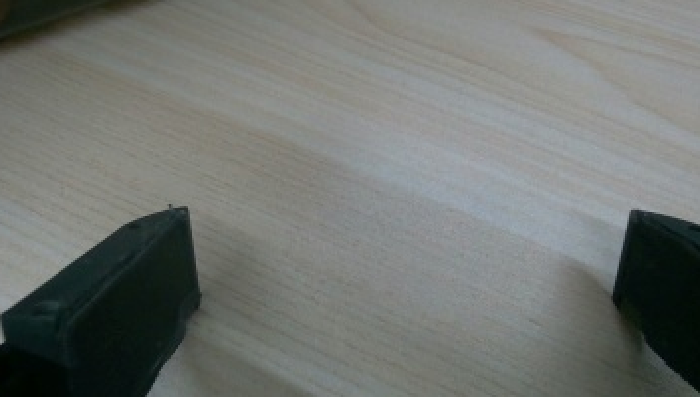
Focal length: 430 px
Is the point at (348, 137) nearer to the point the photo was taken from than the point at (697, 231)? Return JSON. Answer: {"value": false}
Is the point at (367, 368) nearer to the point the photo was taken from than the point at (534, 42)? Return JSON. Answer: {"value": true}
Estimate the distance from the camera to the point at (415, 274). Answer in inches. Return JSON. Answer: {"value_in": 3.9}
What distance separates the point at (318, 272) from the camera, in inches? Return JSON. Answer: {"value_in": 3.9}
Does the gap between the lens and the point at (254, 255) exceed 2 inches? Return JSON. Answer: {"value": true}
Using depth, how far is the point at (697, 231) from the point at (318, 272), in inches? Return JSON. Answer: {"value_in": 2.9}
